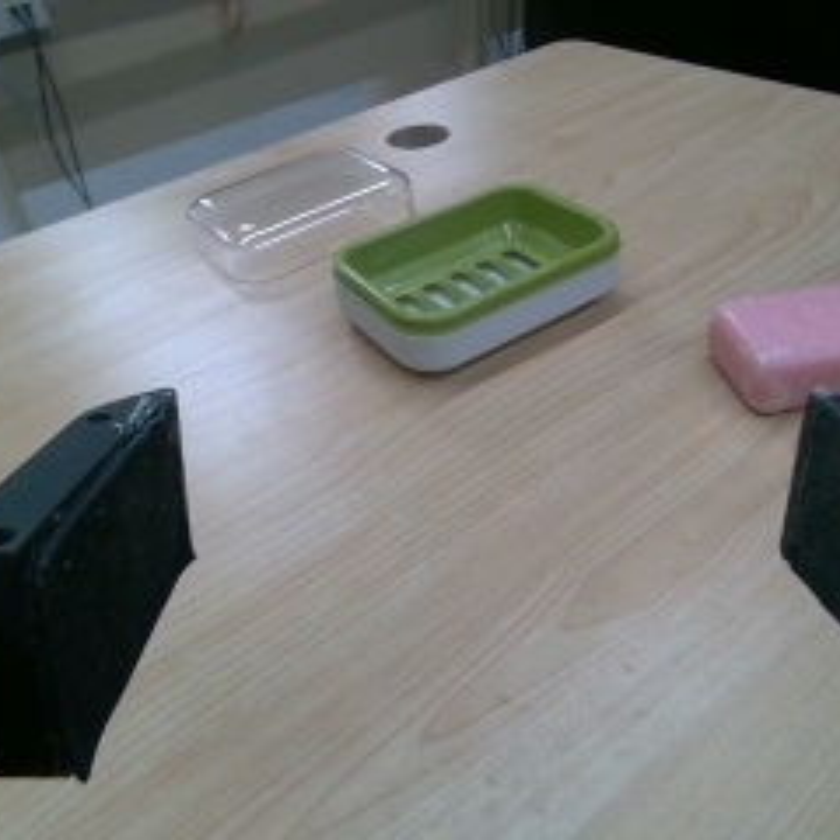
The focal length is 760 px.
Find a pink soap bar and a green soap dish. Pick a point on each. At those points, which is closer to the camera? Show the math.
Pink soap bar: at (834, 337), depth ≈ 30.5 cm
Green soap dish: at (467, 274), depth ≈ 40.3 cm
Comparison: 30.5 < 40.3
Closer to the camera: pink soap bar
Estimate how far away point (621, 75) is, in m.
0.617
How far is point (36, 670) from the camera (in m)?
0.067
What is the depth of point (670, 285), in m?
0.393
